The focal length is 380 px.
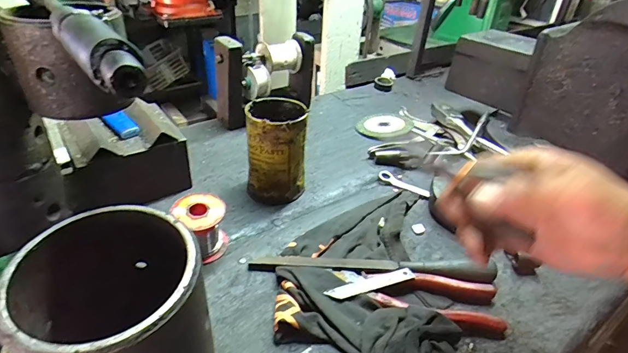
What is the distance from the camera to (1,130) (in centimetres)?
32.5

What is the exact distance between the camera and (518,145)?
596 mm

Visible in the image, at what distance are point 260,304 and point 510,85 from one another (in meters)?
0.53

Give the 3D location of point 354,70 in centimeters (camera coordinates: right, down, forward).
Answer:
(9.0, -23.9, 86.2)

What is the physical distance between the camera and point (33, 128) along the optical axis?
35.5cm

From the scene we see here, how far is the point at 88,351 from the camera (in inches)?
7.53

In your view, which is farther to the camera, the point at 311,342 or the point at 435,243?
the point at 435,243

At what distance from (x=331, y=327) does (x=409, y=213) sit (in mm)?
203

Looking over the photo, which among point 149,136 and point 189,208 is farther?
point 149,136

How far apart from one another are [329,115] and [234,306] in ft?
1.45

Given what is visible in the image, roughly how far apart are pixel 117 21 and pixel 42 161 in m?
0.15

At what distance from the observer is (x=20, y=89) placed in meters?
0.33

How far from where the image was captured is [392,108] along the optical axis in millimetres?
766

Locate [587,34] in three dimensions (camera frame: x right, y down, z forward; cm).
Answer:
(34.5, -18.0, 48.6)

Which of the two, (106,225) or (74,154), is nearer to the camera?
(106,225)

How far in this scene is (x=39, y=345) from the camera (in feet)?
0.63

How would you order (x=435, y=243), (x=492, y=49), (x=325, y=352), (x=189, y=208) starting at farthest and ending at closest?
(x=492, y=49) → (x=435, y=243) → (x=189, y=208) → (x=325, y=352)

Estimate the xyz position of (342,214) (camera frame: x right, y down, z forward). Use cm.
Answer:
(3.4, 4.6, 46.6)

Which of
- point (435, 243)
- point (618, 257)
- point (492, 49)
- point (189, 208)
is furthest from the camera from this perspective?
point (492, 49)

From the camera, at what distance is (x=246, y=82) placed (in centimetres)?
61.8

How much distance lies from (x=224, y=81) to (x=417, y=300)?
0.42 meters

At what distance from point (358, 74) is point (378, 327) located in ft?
2.12

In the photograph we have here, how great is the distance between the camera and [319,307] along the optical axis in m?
0.35
